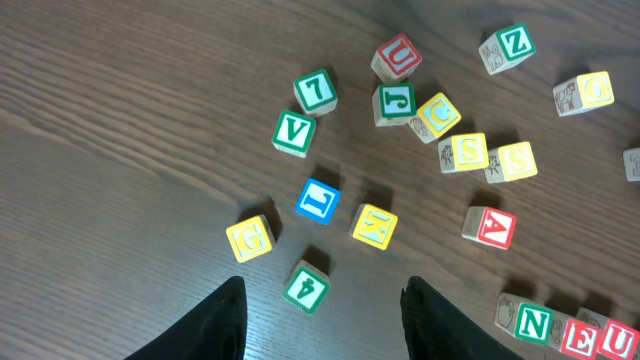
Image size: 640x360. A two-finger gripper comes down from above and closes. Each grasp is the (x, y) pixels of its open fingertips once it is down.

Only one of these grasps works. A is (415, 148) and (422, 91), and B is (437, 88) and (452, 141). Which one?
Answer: A

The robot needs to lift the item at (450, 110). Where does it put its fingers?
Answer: [[400, 140], [418, 86]]

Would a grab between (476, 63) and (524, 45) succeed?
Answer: Yes

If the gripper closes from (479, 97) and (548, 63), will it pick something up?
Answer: No

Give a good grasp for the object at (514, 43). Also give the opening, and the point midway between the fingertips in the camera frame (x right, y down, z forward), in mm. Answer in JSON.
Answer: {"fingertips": [[469, 45], [529, 64]], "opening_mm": 61, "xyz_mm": [169, -120, 308]}

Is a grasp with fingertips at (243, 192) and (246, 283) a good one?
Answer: Yes

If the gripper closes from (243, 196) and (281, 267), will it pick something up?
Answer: Yes

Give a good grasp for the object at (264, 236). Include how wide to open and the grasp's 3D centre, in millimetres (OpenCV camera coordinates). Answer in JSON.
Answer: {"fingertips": [[226, 247], [281, 224]], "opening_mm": 52, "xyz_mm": [-60, 49, 287]}

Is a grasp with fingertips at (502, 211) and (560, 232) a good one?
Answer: No

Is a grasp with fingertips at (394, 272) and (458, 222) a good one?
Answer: No

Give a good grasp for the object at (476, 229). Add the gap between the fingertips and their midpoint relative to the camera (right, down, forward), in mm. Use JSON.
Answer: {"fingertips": [[452, 252], [510, 199]], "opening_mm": 74, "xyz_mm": [145, 42, 296]}

